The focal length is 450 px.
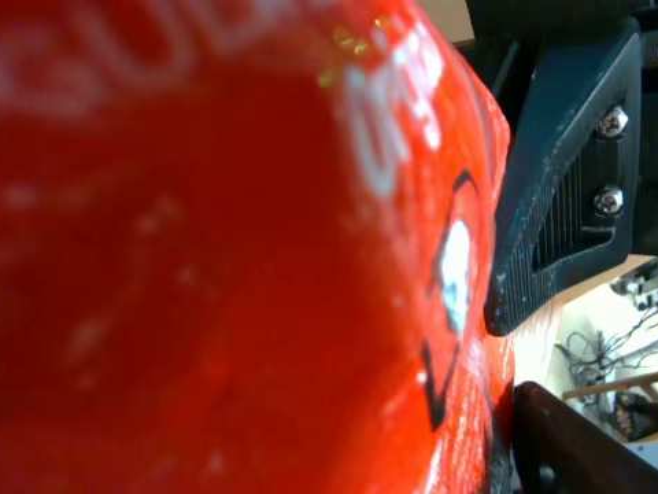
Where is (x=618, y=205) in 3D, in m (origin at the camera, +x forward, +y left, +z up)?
(0.112, -0.077, 0.011)

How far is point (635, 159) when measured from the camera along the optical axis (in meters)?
0.112

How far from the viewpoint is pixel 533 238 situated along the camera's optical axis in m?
0.089

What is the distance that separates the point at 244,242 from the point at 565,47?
0.326ft

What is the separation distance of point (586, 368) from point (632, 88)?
2.690m

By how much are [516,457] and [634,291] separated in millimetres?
3300

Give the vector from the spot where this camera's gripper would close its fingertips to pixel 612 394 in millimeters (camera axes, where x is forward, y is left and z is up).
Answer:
(1770, -1252, -623)

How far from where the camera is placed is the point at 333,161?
0.048 metres

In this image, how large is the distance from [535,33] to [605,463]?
11.4 cm

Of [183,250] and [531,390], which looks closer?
[183,250]

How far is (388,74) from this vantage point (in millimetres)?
50

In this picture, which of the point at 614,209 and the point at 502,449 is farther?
the point at 614,209

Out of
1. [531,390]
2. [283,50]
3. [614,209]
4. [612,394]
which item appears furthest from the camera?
[612,394]

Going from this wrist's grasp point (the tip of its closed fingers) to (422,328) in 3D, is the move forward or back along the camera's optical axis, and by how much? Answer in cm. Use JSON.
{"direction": "back", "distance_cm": 4.2}

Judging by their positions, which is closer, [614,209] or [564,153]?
[564,153]

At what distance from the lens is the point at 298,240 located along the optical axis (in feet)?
0.158

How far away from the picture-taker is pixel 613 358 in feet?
7.730

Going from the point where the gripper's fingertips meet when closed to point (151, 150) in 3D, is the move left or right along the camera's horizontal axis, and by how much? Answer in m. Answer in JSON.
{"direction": "left", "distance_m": 0.025}

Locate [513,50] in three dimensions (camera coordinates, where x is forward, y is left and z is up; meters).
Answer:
(0.115, -0.049, 0.053)

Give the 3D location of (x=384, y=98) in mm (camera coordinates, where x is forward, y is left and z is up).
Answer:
(50, -6, 17)

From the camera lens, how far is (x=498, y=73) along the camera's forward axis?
110mm

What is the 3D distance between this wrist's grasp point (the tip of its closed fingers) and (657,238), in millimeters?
100

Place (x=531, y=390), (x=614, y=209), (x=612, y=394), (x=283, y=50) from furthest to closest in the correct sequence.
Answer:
(x=612, y=394), (x=614, y=209), (x=531, y=390), (x=283, y=50)

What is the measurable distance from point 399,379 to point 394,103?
0.031 metres

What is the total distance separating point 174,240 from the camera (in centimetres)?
4.8

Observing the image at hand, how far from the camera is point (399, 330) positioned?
0.165 feet

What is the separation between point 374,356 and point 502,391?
49mm
